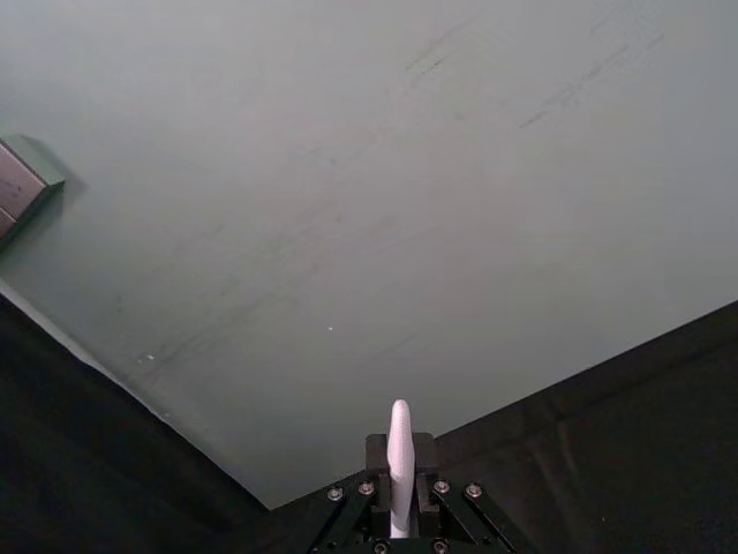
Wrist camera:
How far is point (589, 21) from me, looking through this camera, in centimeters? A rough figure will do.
53 centimeters.
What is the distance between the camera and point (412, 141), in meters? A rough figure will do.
0.61 meters.
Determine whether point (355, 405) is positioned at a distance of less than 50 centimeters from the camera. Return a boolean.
False
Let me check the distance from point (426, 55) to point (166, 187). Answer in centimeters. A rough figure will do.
41 centimeters.
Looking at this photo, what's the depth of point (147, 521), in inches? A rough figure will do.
33 inches.
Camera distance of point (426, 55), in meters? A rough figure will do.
0.56 meters.
